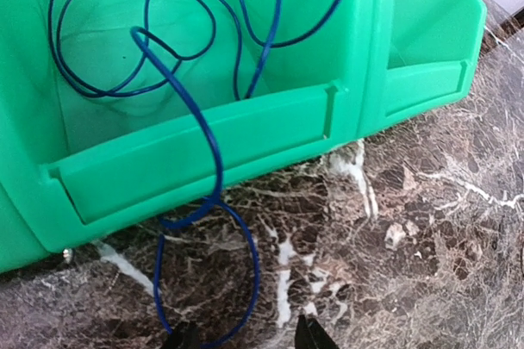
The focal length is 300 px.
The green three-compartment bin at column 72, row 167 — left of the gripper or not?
yes

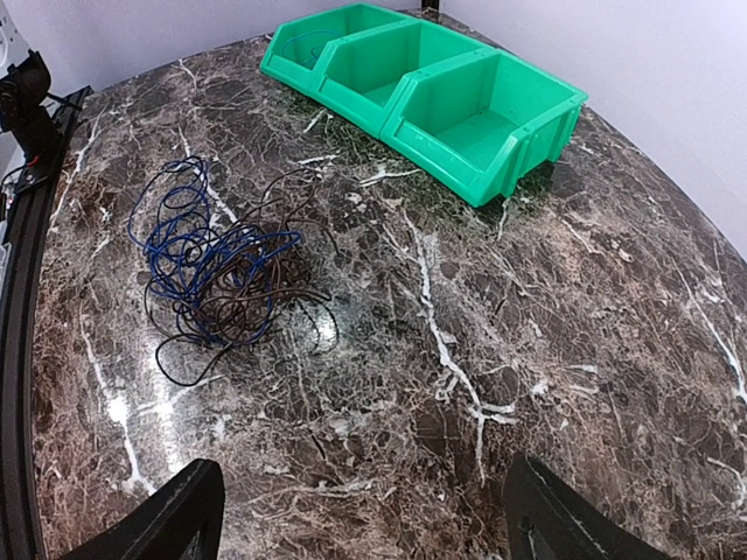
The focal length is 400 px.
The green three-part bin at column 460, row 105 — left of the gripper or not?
no

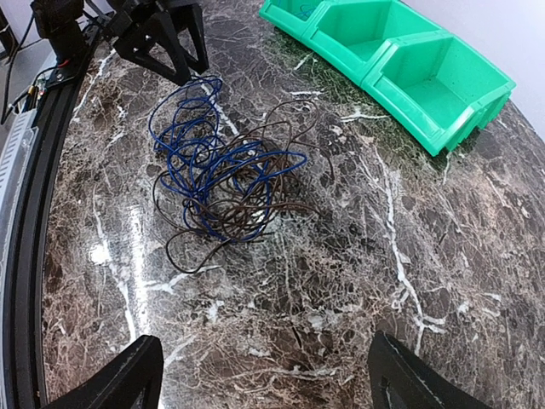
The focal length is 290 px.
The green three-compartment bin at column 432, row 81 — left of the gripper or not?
no

